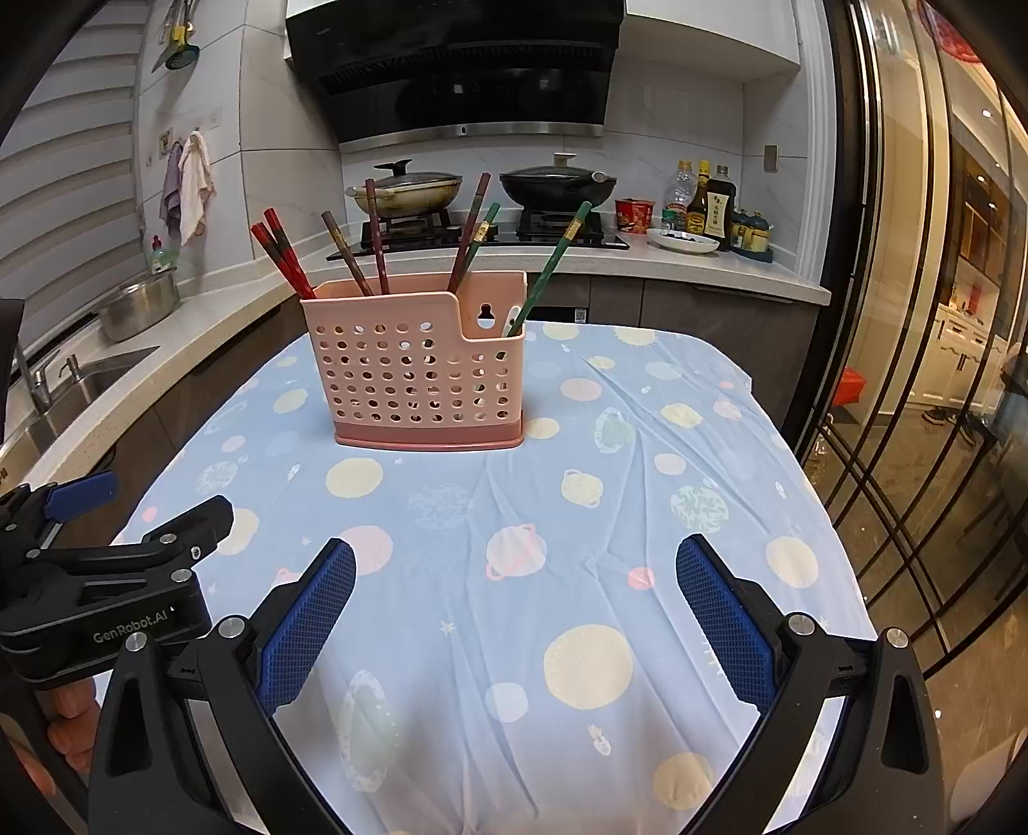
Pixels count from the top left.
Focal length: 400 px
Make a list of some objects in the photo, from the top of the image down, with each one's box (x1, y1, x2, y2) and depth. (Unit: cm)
1. black wok: [500, 153, 617, 213]; 85.4 cm
2. stainless steel pot: [346, 159, 463, 218]; 86.8 cm
3. clear plastic bottle: [661, 160, 698, 231]; 106.8 cm
4. dark sauce bottle: [705, 165, 736, 251]; 88.8 cm
5. chopstick: [264, 207, 314, 297]; 24.7 cm
6. black gas stove: [327, 209, 630, 261]; 101.4 cm
7. chopstick: [251, 222, 316, 299]; 23.1 cm
8. white plate: [647, 228, 719, 254]; 85.7 cm
9. pink plastic basket: [302, 271, 527, 451]; 31.1 cm

